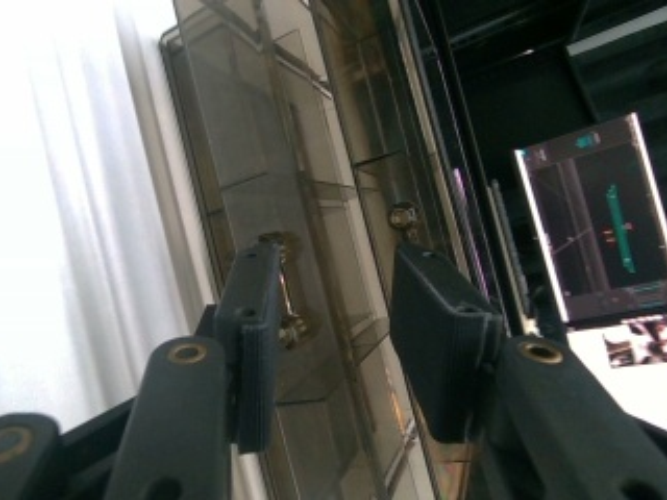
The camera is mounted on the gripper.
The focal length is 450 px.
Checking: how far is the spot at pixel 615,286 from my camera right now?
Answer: Roughly 155.3 centimeters.
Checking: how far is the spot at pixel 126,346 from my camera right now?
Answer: Roughly 14.2 centimeters.
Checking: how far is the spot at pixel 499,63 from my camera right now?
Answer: Roughly 186.0 centimeters.
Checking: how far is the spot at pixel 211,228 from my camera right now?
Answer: Roughly 19.0 centimeters.
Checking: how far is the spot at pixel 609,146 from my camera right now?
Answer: Roughly 152.7 centimeters.
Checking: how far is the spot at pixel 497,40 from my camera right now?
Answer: Roughly 187.4 centimeters.
